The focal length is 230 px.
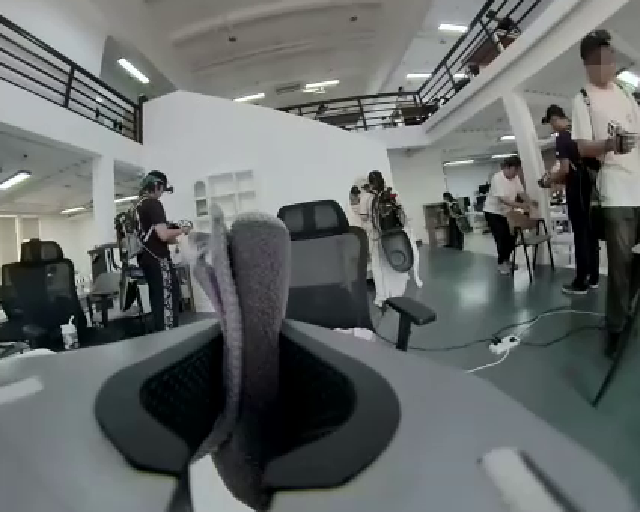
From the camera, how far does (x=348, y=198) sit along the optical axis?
3278mm

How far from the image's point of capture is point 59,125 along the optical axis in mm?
1185

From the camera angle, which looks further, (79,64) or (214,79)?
(214,79)

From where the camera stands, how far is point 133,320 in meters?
1.84

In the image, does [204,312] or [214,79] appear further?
[214,79]

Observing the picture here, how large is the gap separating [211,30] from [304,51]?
107.35 inches

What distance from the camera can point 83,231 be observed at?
3705mm

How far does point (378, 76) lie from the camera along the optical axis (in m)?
5.85

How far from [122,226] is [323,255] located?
5.363 ft

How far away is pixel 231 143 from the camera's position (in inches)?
113.58

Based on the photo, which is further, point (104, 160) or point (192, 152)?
point (192, 152)

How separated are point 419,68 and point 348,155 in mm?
5455

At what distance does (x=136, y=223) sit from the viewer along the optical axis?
1.40 m

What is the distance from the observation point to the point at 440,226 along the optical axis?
572.8 cm

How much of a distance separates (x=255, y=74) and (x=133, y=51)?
388.5 cm

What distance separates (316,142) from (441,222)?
13.618ft

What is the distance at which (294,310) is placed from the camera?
41.23 inches

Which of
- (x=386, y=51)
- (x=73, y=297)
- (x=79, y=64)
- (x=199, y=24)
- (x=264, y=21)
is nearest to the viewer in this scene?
(x=73, y=297)

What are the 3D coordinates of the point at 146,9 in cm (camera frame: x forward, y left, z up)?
(210.8, 334.6, 523.1)

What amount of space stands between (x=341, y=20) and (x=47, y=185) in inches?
316.68

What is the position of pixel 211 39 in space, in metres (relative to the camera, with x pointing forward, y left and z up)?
(3.681, 2.416, 5.436)

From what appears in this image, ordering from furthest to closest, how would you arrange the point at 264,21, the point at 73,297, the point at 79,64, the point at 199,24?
the point at 264,21 > the point at 199,24 > the point at 79,64 > the point at 73,297

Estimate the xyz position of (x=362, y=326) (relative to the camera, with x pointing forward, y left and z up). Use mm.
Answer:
(1056, -193, -313)
